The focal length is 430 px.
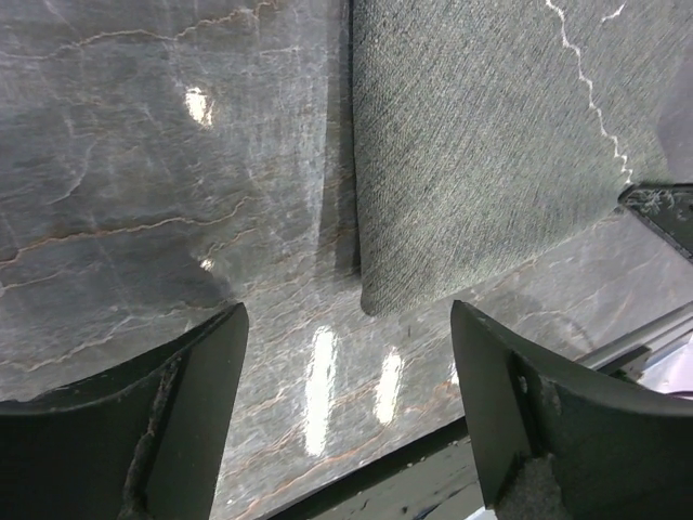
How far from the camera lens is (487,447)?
110mm

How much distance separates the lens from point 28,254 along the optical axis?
111 millimetres

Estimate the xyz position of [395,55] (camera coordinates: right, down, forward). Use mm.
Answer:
(15, -69, 142)

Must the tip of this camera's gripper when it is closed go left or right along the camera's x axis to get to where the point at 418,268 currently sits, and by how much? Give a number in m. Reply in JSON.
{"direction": "right", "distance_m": 0.029}

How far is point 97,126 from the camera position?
10.8cm

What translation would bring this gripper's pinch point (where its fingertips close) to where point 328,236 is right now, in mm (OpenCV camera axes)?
(-8, -28, 17)

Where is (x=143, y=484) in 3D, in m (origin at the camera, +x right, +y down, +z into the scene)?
(-0.038, 0.041, 0.077)

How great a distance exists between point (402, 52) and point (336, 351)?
0.127m

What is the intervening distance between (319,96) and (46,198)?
3.32 inches

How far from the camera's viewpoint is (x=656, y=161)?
26.7 centimetres

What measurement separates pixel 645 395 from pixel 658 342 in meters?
0.577

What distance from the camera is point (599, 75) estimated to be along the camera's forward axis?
0.687 ft

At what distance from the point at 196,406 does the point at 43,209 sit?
0.065 m

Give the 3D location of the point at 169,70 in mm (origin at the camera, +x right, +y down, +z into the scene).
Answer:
(-49, -51, 112)

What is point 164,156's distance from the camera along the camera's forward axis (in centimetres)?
12.0

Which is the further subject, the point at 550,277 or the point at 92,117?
the point at 550,277

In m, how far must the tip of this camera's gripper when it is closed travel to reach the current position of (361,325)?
0.051

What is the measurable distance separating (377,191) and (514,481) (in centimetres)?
10.3

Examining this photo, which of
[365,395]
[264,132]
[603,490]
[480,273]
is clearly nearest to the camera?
[603,490]

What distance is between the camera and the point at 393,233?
16.6 centimetres

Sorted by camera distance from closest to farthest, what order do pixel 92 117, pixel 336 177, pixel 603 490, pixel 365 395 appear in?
pixel 603 490 < pixel 92 117 < pixel 336 177 < pixel 365 395

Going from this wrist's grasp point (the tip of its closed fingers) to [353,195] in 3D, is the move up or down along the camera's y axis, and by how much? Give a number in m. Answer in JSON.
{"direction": "up", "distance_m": 0.044}

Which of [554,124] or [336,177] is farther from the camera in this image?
[554,124]

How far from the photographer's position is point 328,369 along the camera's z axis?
0.198 metres

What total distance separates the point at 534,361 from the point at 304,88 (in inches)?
4.10

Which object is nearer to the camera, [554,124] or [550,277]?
[554,124]

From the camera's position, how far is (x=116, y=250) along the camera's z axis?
0.123m
